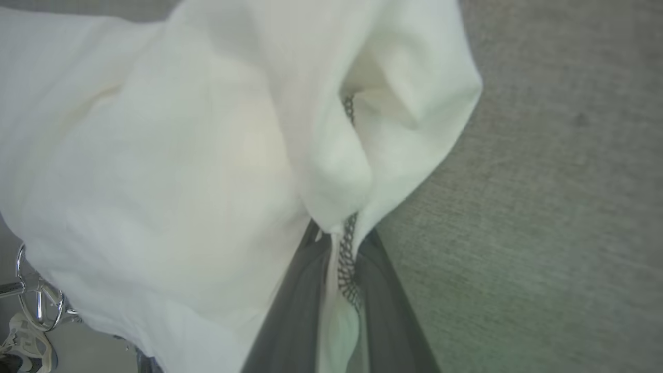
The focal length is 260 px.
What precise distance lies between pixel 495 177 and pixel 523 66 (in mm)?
34

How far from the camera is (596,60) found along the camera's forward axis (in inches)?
2.67

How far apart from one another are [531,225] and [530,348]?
1.60 inches

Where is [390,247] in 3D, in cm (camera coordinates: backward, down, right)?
(-9.2, 2.2, 2.1)

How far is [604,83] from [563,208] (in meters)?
0.037

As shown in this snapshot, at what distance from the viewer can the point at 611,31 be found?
0.217ft

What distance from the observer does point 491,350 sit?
0.084 metres

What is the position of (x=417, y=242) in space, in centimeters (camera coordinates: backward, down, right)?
(-8.9, 2.0, 3.0)

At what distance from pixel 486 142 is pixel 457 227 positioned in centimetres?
2.8

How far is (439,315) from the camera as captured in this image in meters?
0.088

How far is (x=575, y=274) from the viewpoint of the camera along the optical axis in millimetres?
73

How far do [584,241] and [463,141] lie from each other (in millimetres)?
45

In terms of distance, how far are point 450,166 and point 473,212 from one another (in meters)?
0.016

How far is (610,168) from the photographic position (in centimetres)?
6.9

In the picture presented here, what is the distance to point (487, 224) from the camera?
81mm

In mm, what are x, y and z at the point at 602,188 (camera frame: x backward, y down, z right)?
(-69, 1, 77)

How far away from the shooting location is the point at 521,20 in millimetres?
74

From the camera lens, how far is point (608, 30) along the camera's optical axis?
2.61 inches
